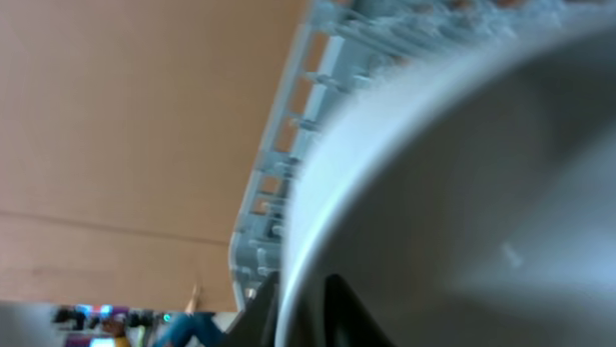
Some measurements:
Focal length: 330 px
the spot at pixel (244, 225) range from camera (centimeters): 45.3
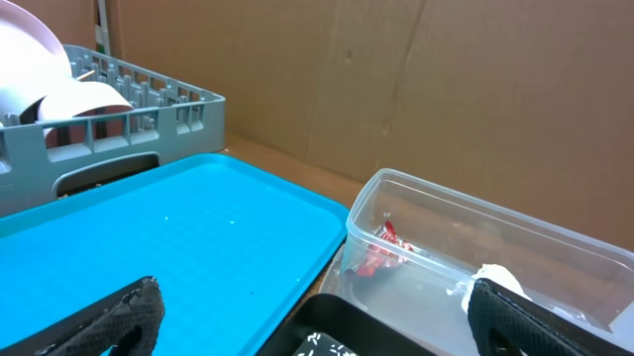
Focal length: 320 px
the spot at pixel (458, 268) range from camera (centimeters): 43.3
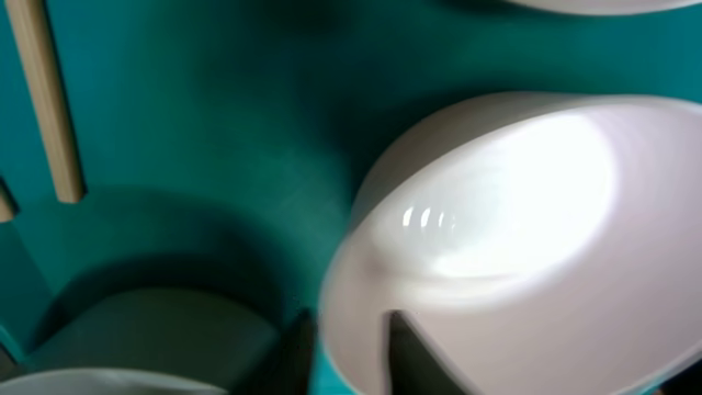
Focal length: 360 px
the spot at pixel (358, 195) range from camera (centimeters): 12.9
